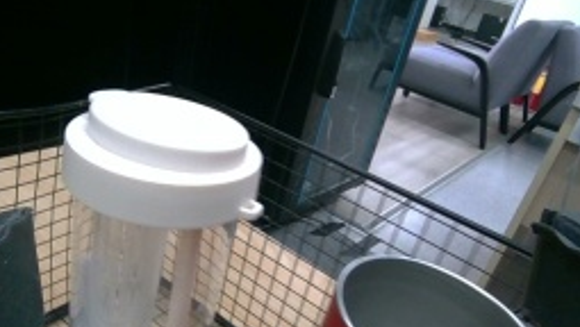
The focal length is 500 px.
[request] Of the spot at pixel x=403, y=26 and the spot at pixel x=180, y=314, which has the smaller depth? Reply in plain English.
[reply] The closer one is the spot at pixel x=180, y=314.
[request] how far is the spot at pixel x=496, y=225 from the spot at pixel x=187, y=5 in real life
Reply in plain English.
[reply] Just about 1.56 m.
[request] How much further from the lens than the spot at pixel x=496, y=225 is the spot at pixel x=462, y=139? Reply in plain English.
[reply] It's 1.01 m deeper.
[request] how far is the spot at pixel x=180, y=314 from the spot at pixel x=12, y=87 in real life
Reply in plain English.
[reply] Estimated: 1.16 m.
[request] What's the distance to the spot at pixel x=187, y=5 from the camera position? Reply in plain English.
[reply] Looks like 1.40 m.
